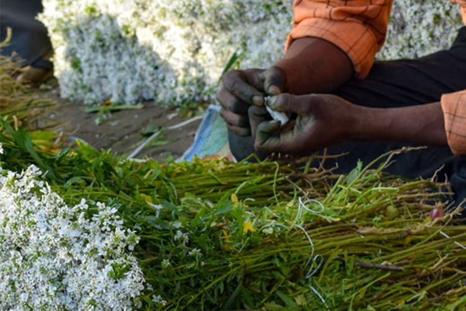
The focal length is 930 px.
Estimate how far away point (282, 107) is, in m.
1.70
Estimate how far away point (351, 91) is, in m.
2.06
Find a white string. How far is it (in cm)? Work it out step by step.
Location: (311, 269)
Opposite edges: (300, 198), (327, 308)
Span in the image = √((327 − 300)² + (308 − 198)²) = 113 px
Real span ≈ 18.0 cm
Distance from the camera = focal length × real span / span in the image = 930 × 18.0 / 113 = 148.1 cm
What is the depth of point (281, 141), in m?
1.76
